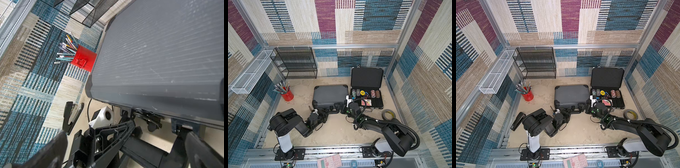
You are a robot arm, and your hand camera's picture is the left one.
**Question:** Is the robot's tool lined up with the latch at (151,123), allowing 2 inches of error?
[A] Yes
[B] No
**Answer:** B

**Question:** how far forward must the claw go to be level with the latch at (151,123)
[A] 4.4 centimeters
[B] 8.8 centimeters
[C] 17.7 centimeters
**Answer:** B

